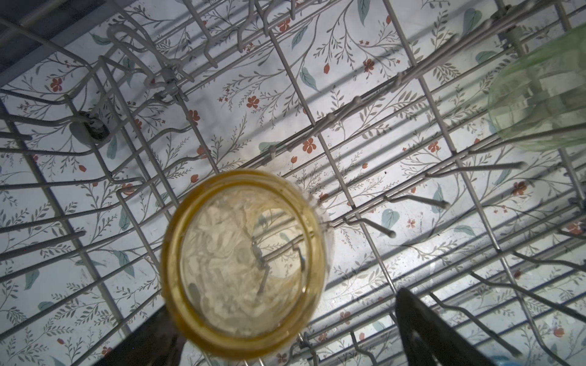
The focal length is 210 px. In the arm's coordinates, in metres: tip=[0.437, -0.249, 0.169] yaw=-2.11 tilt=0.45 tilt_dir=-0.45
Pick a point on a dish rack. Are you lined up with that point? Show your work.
Dish rack: at (338, 327)
Spot straight below the gripper: (293, 298)
Error right in the image ≈ 0.047 m
Error up in the image ≈ -0.118 m
Image right, in the arm's axes = (cos(yaw), sin(yaw)) = (cos(-2.11), sin(-2.11)) = (-0.513, -0.858)
Image up, in the arm's axes = (-sin(yaw), cos(yaw)) = (0.858, -0.513)
Move = error right × image right + error up × image up = 0.047 × (-0.513, -0.858) + (-0.118) × (0.858, -0.513) = (-0.125, 0.020) m
Target = tip + move = (0.437, -0.249) + (-0.125, 0.020) = (0.312, -0.229) m
Distance to move = √((-0.125)² + 0.020²) = 0.127 m
Lined up (within 0.02 m)? 0.127 ≥ 0.02, so no
